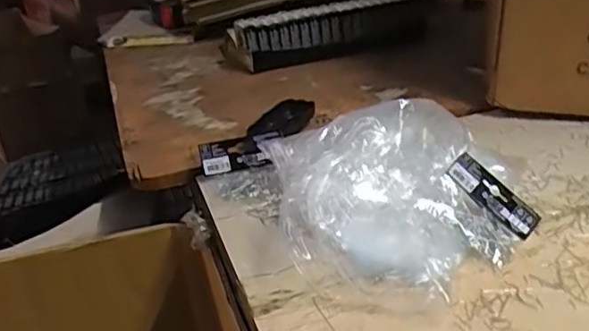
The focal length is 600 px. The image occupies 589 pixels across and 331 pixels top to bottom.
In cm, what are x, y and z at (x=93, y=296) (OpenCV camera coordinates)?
(-22.8, 14.8, 68.6)

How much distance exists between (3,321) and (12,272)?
0.07 m

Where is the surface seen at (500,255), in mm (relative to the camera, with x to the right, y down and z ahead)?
(187, 82, 546)

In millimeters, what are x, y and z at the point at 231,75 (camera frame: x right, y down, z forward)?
(-100, -141, 946)

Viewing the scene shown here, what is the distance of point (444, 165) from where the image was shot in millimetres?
598

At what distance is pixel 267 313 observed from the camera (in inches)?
20.13

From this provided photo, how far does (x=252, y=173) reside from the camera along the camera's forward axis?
693 mm

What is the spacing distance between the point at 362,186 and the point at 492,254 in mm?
138

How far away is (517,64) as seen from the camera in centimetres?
75.5

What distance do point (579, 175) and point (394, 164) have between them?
0.21 meters

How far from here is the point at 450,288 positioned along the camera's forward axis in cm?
50.6

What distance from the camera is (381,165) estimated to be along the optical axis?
2.080 ft

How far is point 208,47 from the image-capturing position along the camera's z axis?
1.11m

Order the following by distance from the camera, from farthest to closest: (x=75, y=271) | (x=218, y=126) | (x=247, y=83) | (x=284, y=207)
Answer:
(x=247, y=83) > (x=218, y=126) > (x=75, y=271) > (x=284, y=207)

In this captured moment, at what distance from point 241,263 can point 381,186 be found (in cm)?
15.8

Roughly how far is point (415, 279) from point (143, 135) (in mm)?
433

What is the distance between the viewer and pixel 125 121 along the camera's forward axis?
32.74 inches

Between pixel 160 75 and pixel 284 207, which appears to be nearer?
pixel 284 207

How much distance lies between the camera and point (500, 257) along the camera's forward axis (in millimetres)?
545

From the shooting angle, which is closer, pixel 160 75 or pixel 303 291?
pixel 303 291

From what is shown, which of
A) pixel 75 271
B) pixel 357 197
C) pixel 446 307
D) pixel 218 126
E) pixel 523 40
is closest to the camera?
pixel 446 307

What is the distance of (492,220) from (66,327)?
48.8 cm

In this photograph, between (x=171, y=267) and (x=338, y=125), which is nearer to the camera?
(x=338, y=125)
